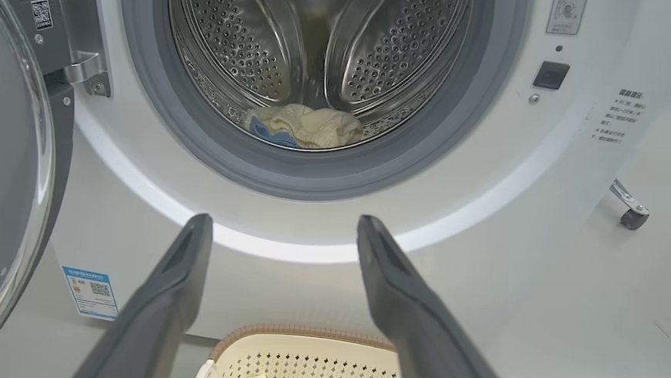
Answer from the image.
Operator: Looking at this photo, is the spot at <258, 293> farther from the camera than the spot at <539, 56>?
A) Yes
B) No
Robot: A
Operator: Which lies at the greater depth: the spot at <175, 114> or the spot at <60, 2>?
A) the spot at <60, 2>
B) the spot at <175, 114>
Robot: B
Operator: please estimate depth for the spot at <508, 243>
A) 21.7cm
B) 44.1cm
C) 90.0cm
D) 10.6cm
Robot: B
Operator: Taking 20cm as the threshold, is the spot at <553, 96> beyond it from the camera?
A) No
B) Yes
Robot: B
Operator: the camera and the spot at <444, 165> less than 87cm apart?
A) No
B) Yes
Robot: B
